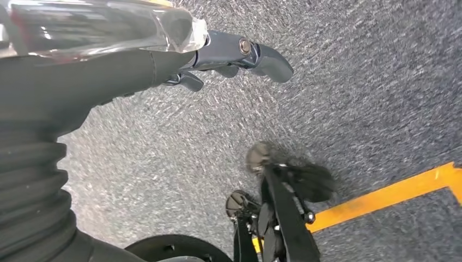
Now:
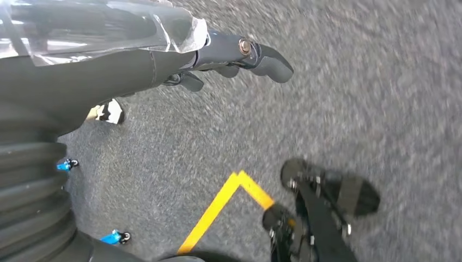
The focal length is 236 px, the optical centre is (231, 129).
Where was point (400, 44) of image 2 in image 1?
[351, 44]
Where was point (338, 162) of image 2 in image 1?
[299, 150]
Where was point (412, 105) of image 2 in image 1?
[361, 99]
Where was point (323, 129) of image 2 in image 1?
[285, 119]
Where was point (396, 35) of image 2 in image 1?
[348, 35]
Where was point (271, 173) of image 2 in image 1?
[237, 161]
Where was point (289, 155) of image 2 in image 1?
[254, 144]
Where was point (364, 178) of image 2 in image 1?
[320, 165]
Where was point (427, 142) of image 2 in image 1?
[372, 131]
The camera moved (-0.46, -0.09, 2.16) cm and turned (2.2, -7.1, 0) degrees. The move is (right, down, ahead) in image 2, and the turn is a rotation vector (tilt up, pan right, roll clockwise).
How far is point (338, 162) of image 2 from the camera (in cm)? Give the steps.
Same point in image 1: (299, 150)
Lens distortion: small
Corrected for the turn = (299, 150) rotated by (-2.2, 7.1, 0) degrees = (332, 160)
Parallax in x = 332 - 338 = -6 px, too small to triangulate
Depth ≈ 44.4 cm
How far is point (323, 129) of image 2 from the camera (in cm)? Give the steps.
Same point in image 1: (285, 119)
Lens distortion: small
Corrected for the turn = (285, 119) rotated by (-2.2, 7.1, 0) degrees = (317, 128)
Parallax in x = 317 - 323 = -6 px, too small to triangulate
Depth ≈ 45.4 cm
